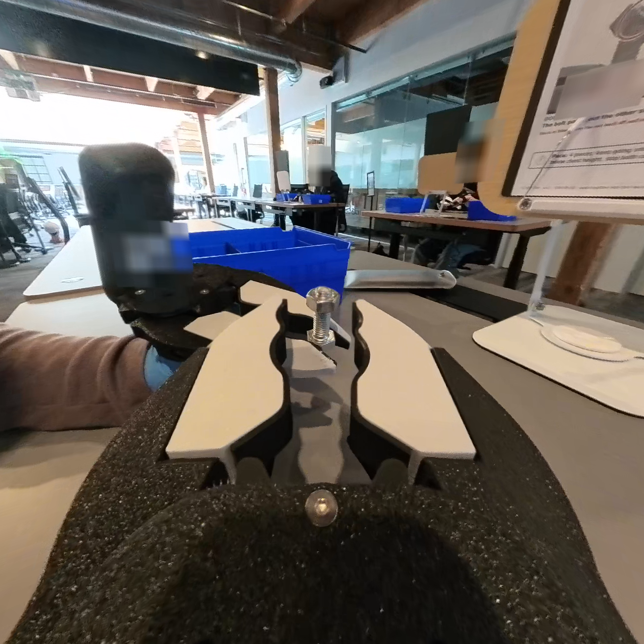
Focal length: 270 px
Input: What's the distance to the sign stand at <557, 351> from the camera position, in centimeters?
Output: 31.5
Input: What's the distance to the blue bin at <280, 258> from the camera position, in centimeters?
Output: 35.2
Input: What's the distance to the nut at <323, 297> from the camera position, in centimeters?
Output: 14.4
